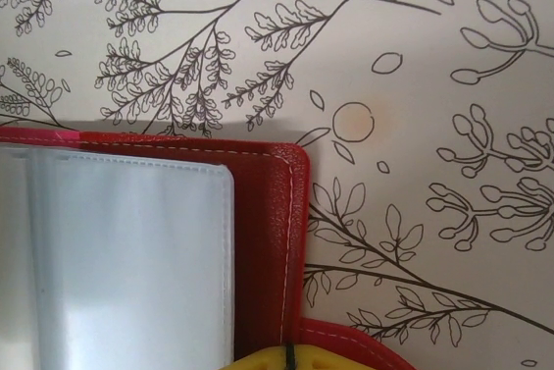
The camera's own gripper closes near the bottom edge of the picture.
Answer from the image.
Prompt: how much distance between gripper fingers and the card holder @ (122, 249)
In cm, please.
Response: 4.9 centimeters

